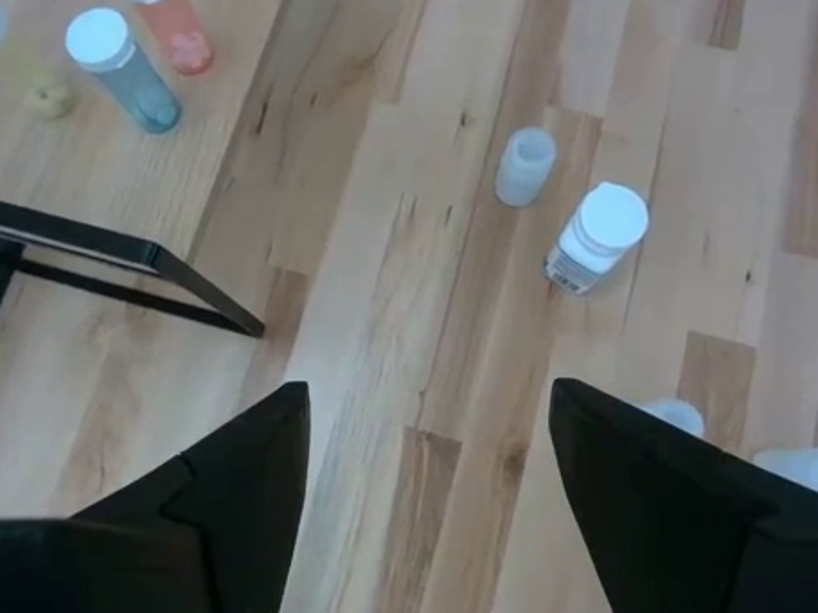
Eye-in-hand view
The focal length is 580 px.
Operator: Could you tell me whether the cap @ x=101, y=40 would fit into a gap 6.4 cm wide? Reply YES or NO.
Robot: YES
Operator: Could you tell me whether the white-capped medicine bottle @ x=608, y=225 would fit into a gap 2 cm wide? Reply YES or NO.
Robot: NO
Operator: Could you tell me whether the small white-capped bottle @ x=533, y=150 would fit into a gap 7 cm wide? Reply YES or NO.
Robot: YES
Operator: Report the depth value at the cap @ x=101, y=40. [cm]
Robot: It's about 24.1 cm away.
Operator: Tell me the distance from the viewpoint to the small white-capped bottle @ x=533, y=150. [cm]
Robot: Its depth is about 37.6 cm.
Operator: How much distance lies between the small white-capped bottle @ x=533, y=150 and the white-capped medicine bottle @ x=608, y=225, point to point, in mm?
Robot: About 75 mm apart.
